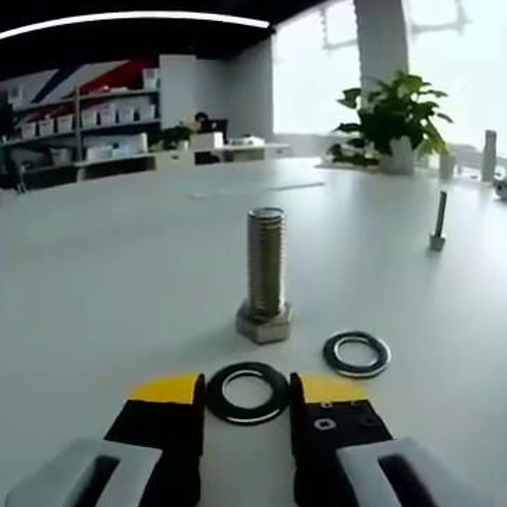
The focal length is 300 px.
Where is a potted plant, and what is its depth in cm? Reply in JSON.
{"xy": [394, 130], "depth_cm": 73.8}
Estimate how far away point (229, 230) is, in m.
0.32
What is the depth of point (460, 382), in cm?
10.0
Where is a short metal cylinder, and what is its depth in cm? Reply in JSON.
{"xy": [265, 220], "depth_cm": 12.9}
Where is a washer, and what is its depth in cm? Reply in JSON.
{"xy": [227, 411], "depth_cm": 10.1}
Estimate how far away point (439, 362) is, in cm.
11.6
